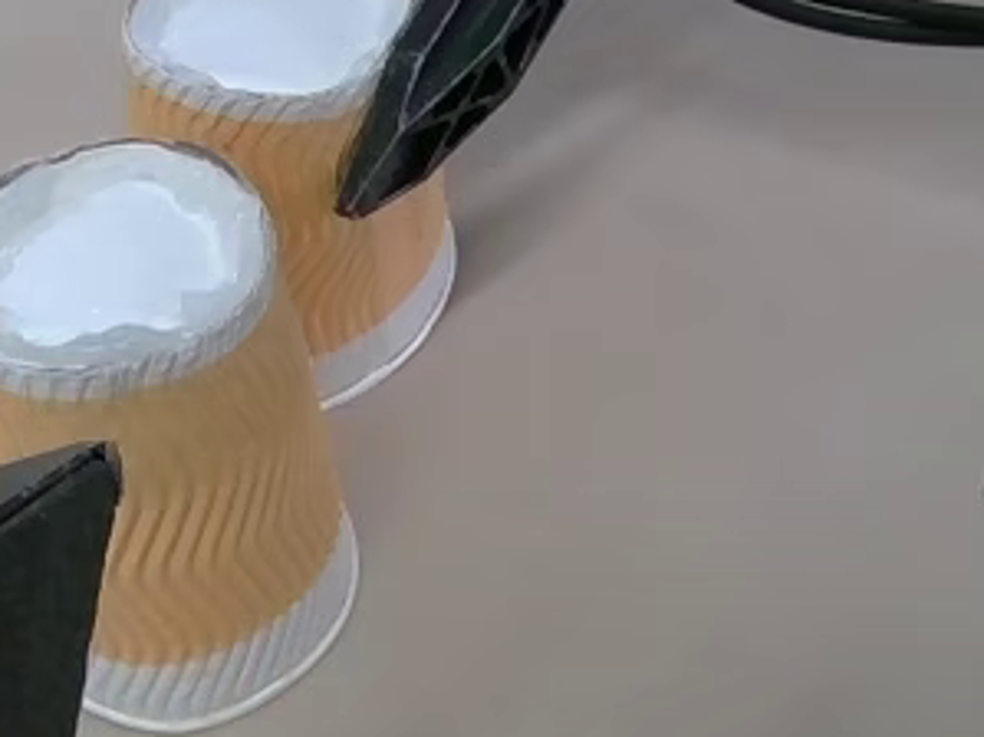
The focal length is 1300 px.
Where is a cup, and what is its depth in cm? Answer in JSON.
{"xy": [120, 314], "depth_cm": 19.2}
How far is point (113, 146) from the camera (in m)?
0.213
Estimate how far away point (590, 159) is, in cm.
34.5
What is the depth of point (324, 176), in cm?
24.1
